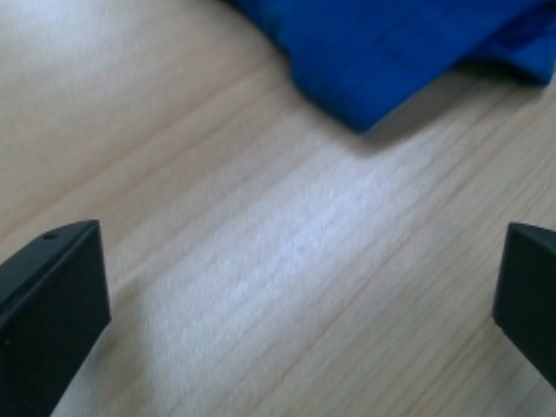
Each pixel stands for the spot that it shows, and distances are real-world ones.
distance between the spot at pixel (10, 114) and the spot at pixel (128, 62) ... 41 mm
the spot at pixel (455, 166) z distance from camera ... 129 mm
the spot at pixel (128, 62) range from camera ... 145 mm
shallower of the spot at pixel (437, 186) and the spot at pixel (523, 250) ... the spot at pixel (523, 250)
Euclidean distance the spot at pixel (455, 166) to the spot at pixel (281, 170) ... 51 mm
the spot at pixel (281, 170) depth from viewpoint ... 127 mm
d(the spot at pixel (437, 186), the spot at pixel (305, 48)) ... 56 mm
